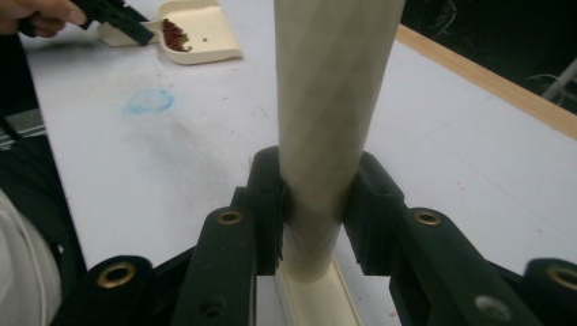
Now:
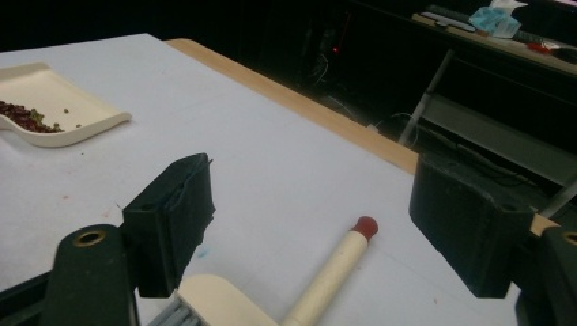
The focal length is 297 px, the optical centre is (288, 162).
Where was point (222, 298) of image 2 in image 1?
hidden
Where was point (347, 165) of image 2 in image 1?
[465, 103]
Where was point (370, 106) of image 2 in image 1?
[501, 65]
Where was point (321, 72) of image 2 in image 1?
[446, 23]
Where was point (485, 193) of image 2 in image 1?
on the gripper
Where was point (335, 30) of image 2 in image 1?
out of view
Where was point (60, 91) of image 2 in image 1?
[216, 22]
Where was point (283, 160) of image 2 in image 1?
[399, 92]
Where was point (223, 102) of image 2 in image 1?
hidden
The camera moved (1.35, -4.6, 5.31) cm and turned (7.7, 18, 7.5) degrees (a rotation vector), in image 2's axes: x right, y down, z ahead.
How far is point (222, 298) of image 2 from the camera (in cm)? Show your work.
Match in image 1: hidden, so can't triangulate
Estimated depth ≈ 20.3 cm
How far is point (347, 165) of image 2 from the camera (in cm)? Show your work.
Match in image 1: (465, 103)
Lens distortion: small
With the camera's turn undone = (465, 103) rotated by (-7.7, -18, -7.5) degrees = (348, 134)
Disparity in y = 134 − 165 = -31 px
Pixels from centre = 134 − 162 = -28 px
Depth = (focal length × move down − pixels from centre × move ahead) / disparity = (297 × (-4.6) − (-28) × 5.31) / (-31) = (-1366.2 − (-148.68)) / (-31) = -1217.52 / (-31) = 39.3 cm
